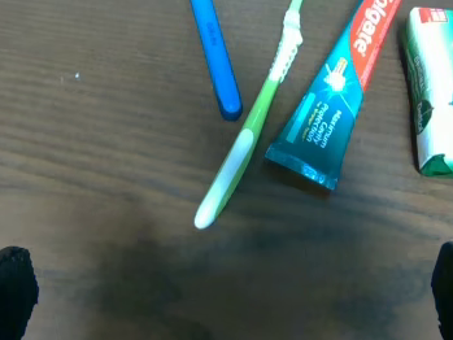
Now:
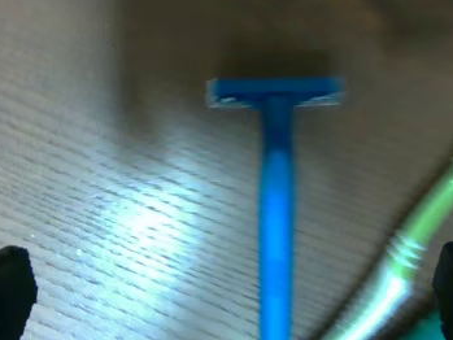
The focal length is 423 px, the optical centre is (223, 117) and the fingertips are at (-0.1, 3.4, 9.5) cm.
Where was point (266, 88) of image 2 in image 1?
out of view
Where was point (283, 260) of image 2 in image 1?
[213, 22]
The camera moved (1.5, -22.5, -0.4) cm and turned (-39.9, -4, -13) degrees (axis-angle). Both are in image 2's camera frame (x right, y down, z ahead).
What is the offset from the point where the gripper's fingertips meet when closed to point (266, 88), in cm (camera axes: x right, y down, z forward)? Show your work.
Match in image 1: out of view, so can't triangulate
Estimated depth: about 13.7 cm
Right of the camera = (x - centre x) * depth / focal length = (266 - 223) * 13.7 / 423 = 1.4 cm
Down from the camera = (y - centre y) * depth / focal length = (88 - 117) * 13.7 / 423 = -0.9 cm
Offset = (right, down, depth) - fingertips = (1.4, -0.9, 13.7) - (-0.1, 3.4, 9.5) = (1.5, -4.3, 4.2) cm
Between the fingers? no
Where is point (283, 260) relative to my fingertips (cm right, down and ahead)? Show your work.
Match in image 1: (213, 22)
Lens distortion: small
Corrected for the turn = (213, 22) rotated by (39.9, 4, 13) degrees = (330, -428)
Shift in y = -428 - 260 = -688 px
Pixels from centre = -428 - 117 = -545 px
Depth = (focal length * move down - pixels from centre * move ahead) / shift = (423 * (-22.5) - (-545) * (-0.4)) / (-688) = (-9517.5 - 218) / (-688) = -9735.5 / (-688) = 14.2 cm
Right of the camera = (x - centre x) * depth / focal length = (283 - 223) * 14.2 / 423 = 2.0 cm
Down from the camera = (y - centre y) * depth / focal length = (260 - 117) * 14.2 / 423 = 4.8 cm
Offset = (right, down, depth) - fingertips = (2.0, 4.8, 14.2) - (-0.1, 3.4, 9.5) = (2.1, 1.4, 4.7) cm
Between the fingers? no
